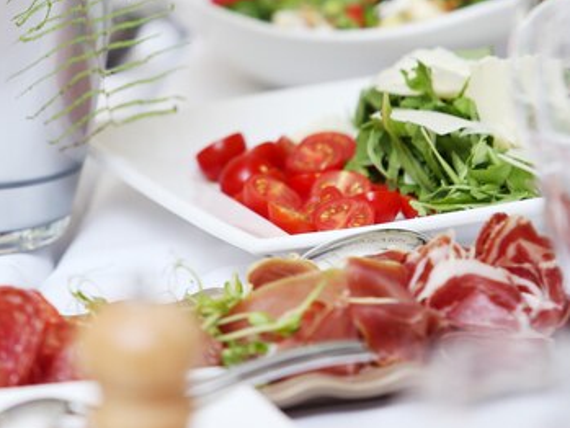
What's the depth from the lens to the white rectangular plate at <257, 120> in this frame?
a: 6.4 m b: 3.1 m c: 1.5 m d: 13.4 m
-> c
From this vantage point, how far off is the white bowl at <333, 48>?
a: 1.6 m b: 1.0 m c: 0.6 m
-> a
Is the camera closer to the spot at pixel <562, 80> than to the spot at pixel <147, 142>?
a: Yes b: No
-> a
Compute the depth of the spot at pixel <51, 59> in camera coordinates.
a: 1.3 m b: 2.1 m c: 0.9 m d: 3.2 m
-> a
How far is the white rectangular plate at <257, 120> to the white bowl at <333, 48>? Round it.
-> 0.1 m
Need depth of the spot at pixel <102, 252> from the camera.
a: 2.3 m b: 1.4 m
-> b
